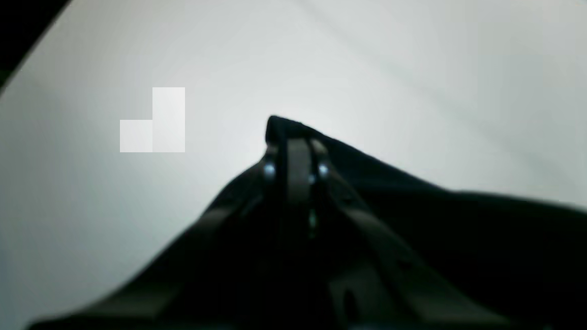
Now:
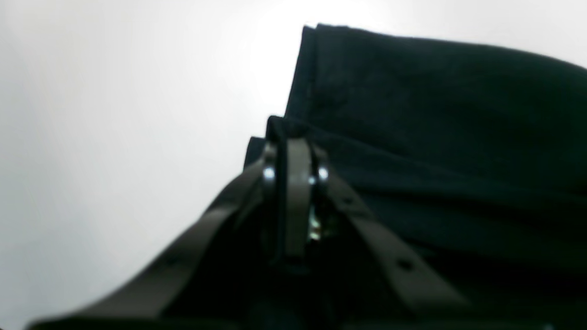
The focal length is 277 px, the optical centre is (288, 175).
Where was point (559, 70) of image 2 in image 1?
hidden
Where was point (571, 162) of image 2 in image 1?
out of view
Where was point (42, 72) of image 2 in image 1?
[15, 274]
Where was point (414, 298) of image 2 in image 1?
on the gripper
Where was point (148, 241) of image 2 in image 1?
out of view
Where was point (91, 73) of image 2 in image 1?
[59, 278]
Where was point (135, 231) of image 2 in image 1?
out of view
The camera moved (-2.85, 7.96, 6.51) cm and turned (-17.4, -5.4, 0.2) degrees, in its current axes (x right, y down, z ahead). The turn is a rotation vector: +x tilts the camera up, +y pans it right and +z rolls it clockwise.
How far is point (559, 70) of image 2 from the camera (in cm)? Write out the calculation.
Match in image 1: hidden, so can't triangulate
Estimated depth ≈ 14.6 cm
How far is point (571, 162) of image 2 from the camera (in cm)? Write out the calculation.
Match in image 1: out of view, so can't triangulate
Estimated depth ≈ 14.2 cm
